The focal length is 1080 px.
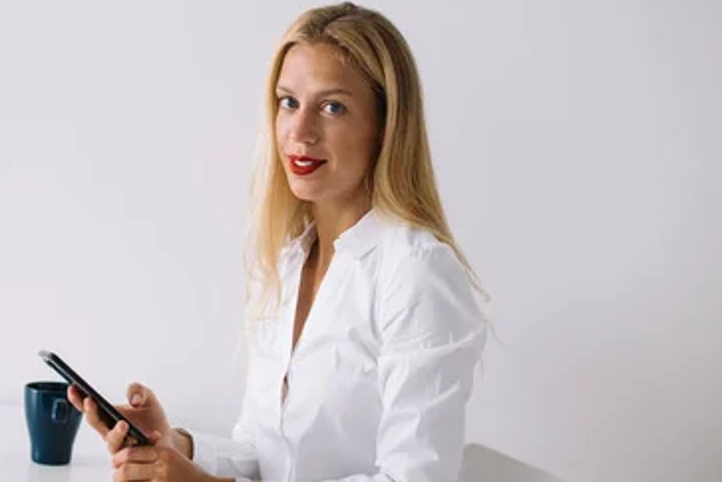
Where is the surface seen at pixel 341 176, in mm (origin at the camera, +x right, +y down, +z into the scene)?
(-28, -89, 1493)

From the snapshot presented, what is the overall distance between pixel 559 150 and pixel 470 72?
0.20 metres

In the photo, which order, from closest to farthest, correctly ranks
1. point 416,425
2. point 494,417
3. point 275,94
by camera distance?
point 416,425 < point 275,94 < point 494,417

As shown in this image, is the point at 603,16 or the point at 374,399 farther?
the point at 603,16

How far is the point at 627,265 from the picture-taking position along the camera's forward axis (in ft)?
6.03

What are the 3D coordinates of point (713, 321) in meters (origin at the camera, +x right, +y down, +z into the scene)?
(0.59, 0.14, 1.84)

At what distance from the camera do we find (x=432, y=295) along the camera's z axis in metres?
1.35

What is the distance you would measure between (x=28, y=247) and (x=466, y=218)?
77 centimetres

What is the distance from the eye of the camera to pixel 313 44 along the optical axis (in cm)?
149

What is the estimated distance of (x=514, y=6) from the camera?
183cm

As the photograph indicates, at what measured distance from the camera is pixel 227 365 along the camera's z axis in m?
1.87

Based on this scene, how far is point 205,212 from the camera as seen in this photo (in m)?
1.87

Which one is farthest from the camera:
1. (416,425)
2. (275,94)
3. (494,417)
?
(494,417)

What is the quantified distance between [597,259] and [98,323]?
865 mm

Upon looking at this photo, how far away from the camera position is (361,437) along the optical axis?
55.5 inches

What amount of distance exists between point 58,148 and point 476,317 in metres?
0.89

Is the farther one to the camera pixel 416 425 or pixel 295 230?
pixel 295 230

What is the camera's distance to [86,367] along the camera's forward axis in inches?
74.2

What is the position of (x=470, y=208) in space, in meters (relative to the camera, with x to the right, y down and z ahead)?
(0.18, -0.05, 1.84)

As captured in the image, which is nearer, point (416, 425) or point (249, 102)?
point (416, 425)

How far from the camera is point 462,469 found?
151 centimetres

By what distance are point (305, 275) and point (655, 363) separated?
0.64 metres

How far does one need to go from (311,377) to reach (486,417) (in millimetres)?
511
